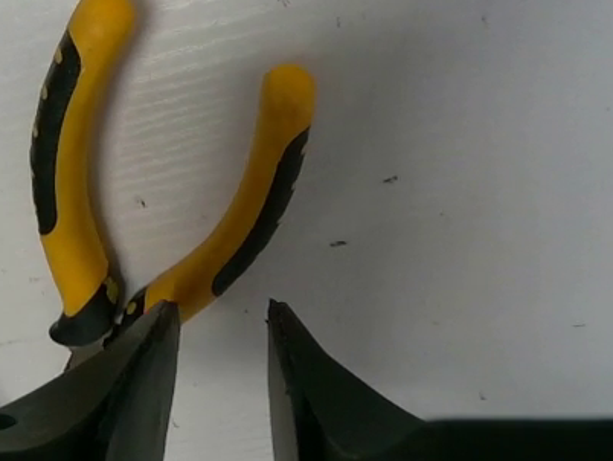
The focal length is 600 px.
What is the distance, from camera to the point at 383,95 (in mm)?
136

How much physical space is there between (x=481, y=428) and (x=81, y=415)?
0.058m

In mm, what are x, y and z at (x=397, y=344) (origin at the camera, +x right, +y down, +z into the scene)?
(26, 33, 178)

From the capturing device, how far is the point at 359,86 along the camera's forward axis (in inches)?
5.31

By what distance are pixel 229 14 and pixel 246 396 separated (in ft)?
0.386

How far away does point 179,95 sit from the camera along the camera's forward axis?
0.442 feet

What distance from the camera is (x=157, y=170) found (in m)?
0.145

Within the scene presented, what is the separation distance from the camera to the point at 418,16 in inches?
5.01

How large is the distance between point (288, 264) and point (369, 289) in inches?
0.93

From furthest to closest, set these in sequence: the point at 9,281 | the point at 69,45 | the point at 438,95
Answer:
the point at 9,281
the point at 438,95
the point at 69,45

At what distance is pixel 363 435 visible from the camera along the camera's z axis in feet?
0.234

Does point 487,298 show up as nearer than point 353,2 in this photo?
No

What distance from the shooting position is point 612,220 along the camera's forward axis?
15.6 centimetres

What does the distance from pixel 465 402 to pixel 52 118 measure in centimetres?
14.7

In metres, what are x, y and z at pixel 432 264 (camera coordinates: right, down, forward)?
(0.033, 0.009, 0.162)

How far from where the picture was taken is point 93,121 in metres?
0.137

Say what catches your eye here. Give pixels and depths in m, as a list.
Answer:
- yellow handles (77, 165): 0.131 m

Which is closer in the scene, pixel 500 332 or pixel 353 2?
pixel 353 2
